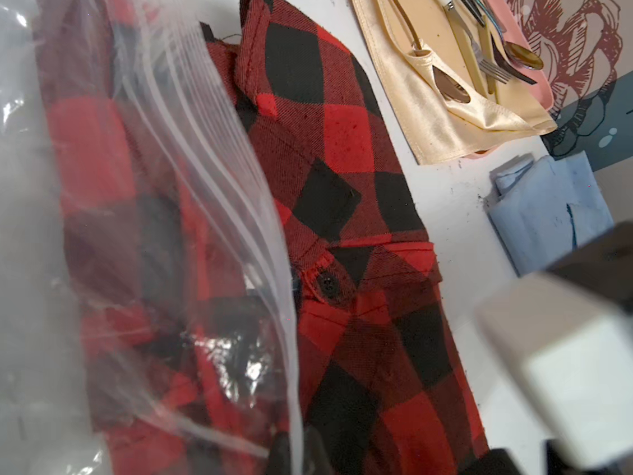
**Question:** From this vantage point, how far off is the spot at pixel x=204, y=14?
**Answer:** 231 mm

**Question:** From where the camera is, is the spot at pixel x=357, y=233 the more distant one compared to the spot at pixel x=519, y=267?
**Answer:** No

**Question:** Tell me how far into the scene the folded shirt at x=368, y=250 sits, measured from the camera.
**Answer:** 227 mm

